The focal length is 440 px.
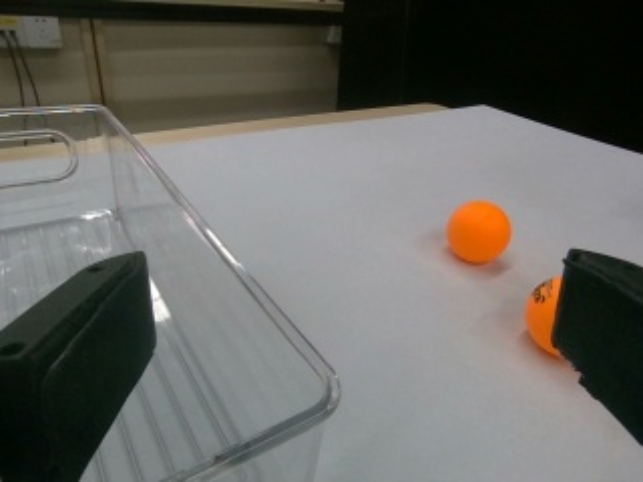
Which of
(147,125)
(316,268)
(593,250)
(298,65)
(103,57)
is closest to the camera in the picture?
(316,268)

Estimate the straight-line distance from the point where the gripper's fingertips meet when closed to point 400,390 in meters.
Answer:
0.102

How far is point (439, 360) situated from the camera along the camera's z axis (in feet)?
0.690

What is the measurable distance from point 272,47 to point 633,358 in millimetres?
1756

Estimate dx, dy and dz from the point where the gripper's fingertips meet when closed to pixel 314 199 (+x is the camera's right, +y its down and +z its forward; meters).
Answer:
(-0.012, -0.040, 0.234)

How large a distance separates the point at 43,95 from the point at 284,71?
84.8 centimetres

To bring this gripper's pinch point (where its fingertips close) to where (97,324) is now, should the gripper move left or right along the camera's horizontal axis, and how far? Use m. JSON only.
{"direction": "left", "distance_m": 0.042}

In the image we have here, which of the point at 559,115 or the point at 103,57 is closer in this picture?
the point at 559,115

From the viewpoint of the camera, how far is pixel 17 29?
1.141 metres

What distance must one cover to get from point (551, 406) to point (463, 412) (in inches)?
1.65

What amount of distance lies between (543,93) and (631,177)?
2.174ft

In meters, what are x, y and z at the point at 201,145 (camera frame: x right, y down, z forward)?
(-0.115, -0.092, 0.416)

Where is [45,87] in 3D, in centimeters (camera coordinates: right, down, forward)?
(-82.7, -46.0, 127.2)

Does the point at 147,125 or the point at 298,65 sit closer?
the point at 147,125

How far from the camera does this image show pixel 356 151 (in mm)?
450

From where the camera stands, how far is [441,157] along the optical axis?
0.462 metres

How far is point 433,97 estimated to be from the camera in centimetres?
134.2

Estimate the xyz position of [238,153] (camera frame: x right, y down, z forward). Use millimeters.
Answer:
(-79, -83, 411)

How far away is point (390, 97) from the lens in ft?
4.654

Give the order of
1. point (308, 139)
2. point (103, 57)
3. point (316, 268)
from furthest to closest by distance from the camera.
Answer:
point (103, 57)
point (308, 139)
point (316, 268)

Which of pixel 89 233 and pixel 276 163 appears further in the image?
pixel 276 163

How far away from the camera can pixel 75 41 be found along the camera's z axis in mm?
1266

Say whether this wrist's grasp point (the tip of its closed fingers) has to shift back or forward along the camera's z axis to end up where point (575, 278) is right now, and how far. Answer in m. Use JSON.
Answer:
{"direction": "back", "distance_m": 0.035}

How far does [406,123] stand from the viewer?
55.5 cm

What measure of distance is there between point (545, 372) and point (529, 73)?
1.048 meters

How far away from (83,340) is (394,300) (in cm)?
19.9

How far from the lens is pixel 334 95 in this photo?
192.4 cm
